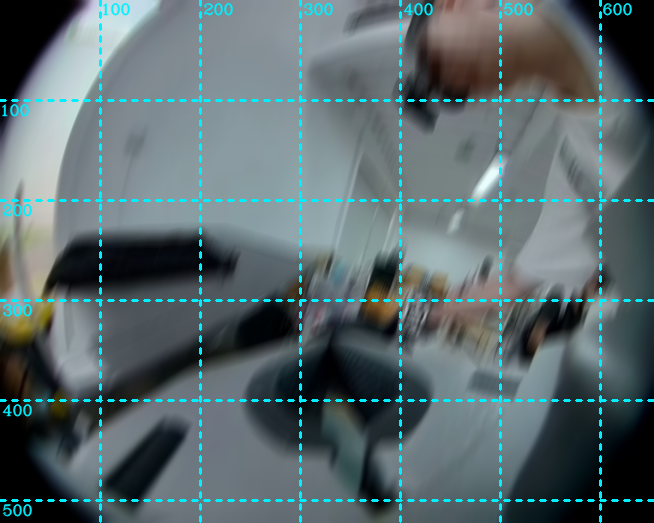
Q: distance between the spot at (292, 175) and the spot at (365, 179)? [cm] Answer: around 193.3 cm
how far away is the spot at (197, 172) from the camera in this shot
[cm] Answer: around 63.2 cm
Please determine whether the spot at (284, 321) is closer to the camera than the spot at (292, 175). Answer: yes
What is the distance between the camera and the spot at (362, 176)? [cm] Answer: around 253.2 cm
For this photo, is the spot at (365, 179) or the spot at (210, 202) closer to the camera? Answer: the spot at (210, 202)
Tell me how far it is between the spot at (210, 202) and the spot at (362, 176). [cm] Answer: around 246.6 cm
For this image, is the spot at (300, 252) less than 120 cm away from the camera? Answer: no
